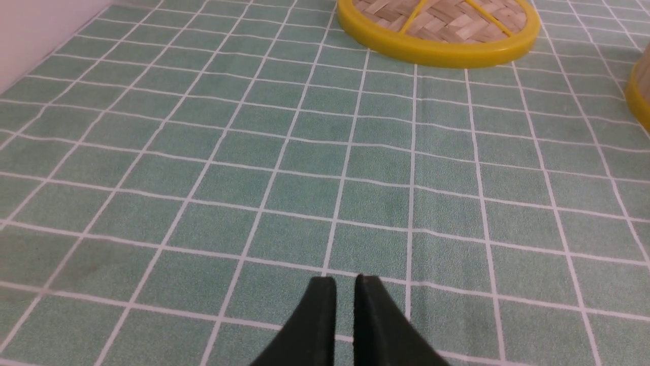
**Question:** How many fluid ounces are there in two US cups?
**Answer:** There are 16 US fluid ounces in two US cups.

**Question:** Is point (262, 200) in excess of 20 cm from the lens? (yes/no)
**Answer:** Yes.

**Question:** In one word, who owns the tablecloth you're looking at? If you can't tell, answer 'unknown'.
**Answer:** Unknown

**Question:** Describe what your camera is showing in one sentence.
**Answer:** A dark gripper points over a green cloth with a grid of pale lines, with a round, yellow-rimmed woven item at the top and part of another yellow-edged item at the right edge.

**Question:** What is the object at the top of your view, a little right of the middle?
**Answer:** It is a round, woven item with a thick yellow rim, like a shallow basket.

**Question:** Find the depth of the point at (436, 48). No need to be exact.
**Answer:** 45 cm.

